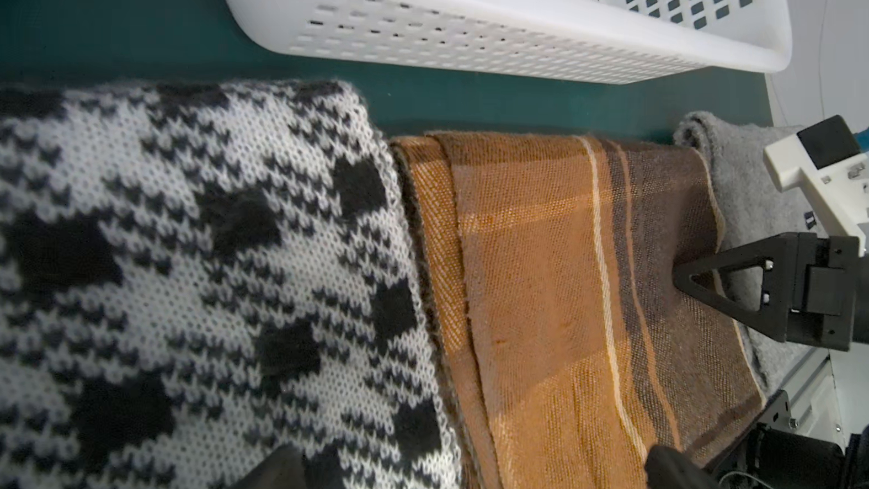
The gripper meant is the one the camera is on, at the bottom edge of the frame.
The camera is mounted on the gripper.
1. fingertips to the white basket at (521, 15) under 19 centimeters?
Yep
